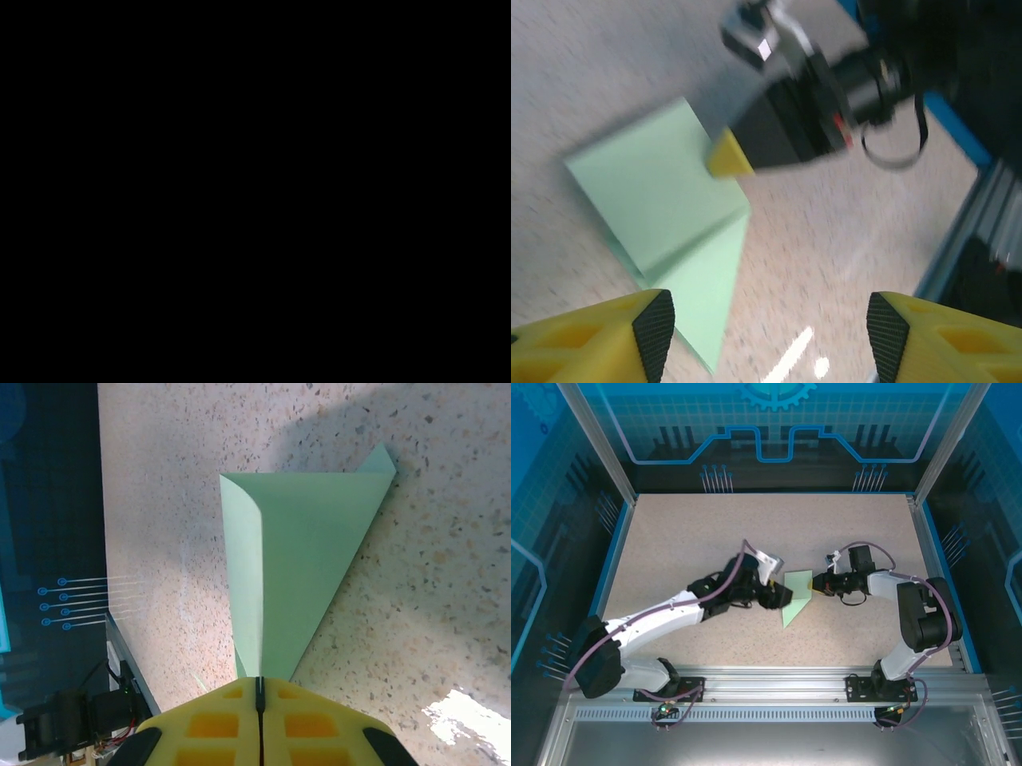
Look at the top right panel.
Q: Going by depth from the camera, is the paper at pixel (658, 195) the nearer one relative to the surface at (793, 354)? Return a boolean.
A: True
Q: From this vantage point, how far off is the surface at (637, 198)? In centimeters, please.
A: 22.7
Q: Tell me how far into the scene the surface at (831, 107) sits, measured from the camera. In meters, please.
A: 0.190
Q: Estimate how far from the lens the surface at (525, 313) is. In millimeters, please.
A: 205
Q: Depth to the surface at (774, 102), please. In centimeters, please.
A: 21.2
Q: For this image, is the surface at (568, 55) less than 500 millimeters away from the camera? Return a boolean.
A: True
